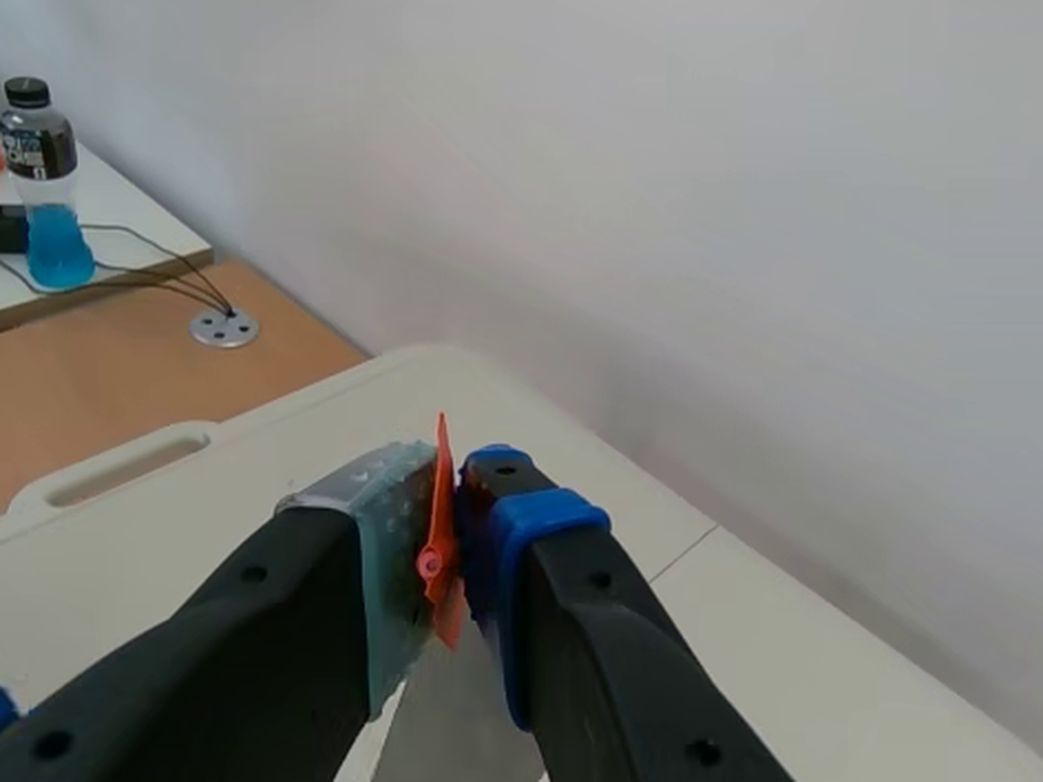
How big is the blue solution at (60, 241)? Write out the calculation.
Physical size ≈ 9.0 cm
Edges: (60, 206), (60, 288)
Apparent size = 288 − 206 = 82 px
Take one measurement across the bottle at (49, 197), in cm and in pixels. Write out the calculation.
Physical size ≈ 22.3 cm
Edges: (24, 78), (69, 288)
Apparent size = √((69 − 24)² + (288 − 78)²) = 215 px
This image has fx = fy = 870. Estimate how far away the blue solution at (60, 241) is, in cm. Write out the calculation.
Distance = focal length × physical size ÷ apparent size = 870 × 9.0 ÷ 82 = 95.5 cm
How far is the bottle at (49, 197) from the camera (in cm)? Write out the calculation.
Distance = focal length × physical size ÷ apparent size = 870 × 22.3 ÷ 215 = 90.2 cm
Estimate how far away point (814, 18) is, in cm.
54.6
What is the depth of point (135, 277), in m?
1.02
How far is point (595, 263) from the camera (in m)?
0.74
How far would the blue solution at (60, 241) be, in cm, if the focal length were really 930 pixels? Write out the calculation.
Distance = focal length × physical size ÷ apparent size = 930 × 9.0 ÷ 82 = 102.1 cm
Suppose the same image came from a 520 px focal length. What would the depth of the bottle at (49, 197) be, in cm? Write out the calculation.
Distance = focal length × physical size ÷ apparent size = 520 × 22.3 ÷ 215 = 53.9 cm
